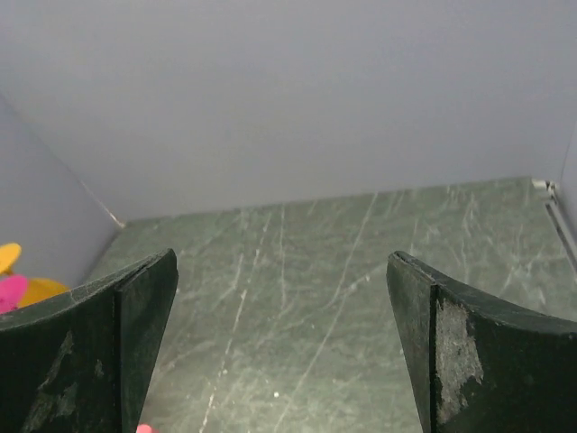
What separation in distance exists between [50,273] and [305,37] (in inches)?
33.44

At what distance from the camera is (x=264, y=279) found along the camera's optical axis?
76.8 cm

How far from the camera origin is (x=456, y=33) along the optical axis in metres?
0.58

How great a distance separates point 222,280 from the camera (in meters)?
0.81

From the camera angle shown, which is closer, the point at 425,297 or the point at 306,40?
the point at 425,297

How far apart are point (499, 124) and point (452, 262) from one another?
0.933 feet

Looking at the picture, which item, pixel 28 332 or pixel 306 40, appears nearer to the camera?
pixel 28 332

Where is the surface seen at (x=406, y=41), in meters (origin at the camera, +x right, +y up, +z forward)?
(0.190, 0.296, 0.604)

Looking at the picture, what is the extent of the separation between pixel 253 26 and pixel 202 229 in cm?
53.4

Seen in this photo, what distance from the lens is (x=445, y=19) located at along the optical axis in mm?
568

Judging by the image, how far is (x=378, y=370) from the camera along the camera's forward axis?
1.833ft

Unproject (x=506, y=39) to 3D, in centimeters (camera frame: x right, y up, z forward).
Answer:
(34.4, 28.5, 57.2)

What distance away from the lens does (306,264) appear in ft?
2.50

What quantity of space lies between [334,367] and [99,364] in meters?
0.55

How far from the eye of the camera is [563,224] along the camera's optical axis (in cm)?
65.4

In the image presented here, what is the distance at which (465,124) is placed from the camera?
695 mm

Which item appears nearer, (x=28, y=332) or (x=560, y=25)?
(x=28, y=332)
